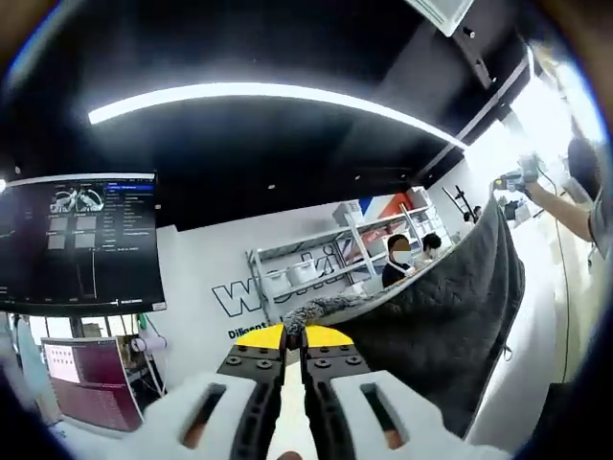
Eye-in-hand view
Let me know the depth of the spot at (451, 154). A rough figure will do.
About 4.37 metres.
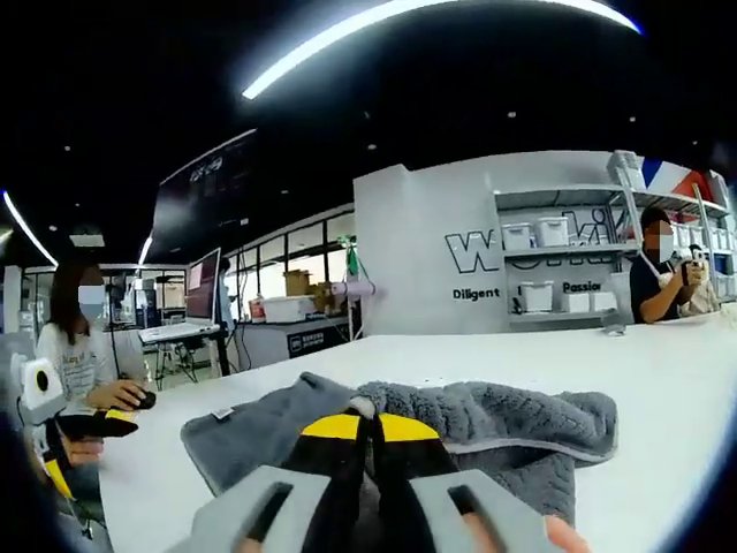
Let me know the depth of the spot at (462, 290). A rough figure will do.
About 2.79 metres.
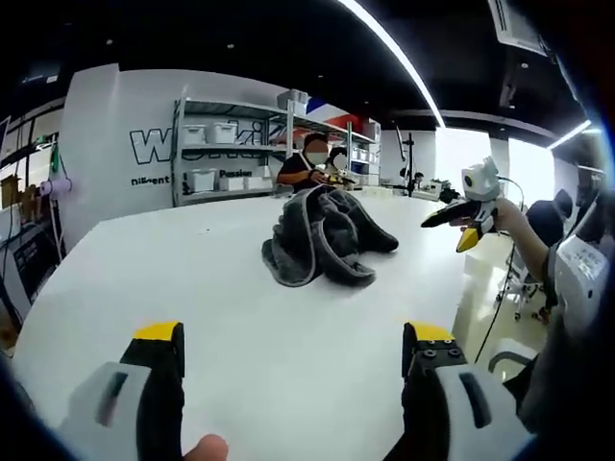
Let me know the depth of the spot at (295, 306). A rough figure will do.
About 0.25 metres.
